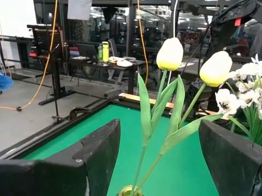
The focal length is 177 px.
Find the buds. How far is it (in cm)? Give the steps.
Position in the image: (170, 53)
Endpoints: (169, 38), (169, 70)
Apparent size = 70 − 38 = 32 px
Physical size ≈ 4.5 cm
Distance from the camera = focal length × physical size ÷ apparent size = 177 × 4.5 ÷ 32 = 24.9 cm
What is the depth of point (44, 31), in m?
2.097
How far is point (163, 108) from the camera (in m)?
0.255
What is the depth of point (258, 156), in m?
0.062
